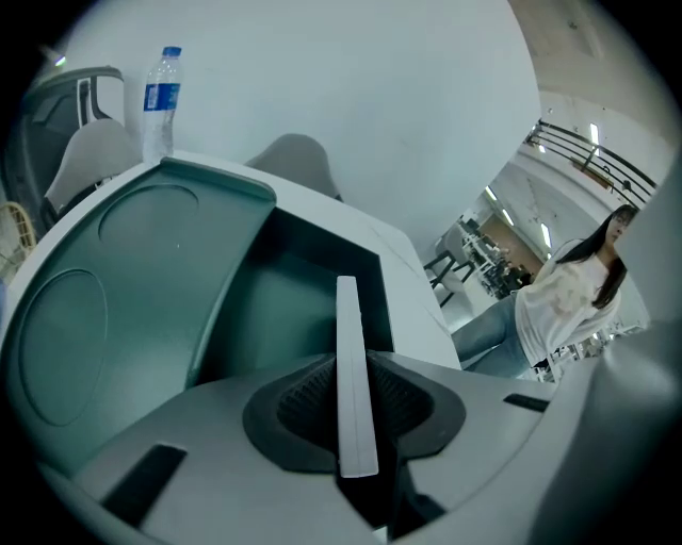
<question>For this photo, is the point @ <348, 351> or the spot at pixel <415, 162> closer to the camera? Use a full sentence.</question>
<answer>Between the point @ <348, 351> and the spot at pixel <415, 162>, the lens is nearest to the point @ <348, 351>.</answer>
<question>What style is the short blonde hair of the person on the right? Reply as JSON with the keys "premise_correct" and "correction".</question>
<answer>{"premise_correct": false, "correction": "The person's hair is long and dark, not short and blonde."}</answer>
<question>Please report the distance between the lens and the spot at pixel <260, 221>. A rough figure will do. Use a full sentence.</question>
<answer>The spot at pixel <260, 221> appears at a camera distance of 125 mm.</answer>
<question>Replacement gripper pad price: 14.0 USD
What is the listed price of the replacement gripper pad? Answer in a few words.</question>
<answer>14.0 USD</answer>
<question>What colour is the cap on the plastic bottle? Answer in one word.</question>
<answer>Blue</answer>
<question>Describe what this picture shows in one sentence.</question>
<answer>A fisheye view from a gripper shows its jaws around a thin pale bar, with a green tray-like panel on a white table, a plastic bottle, chairs and a person standing to the right.</answer>
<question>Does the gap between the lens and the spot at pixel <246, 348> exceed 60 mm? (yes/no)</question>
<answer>Yes</answer>
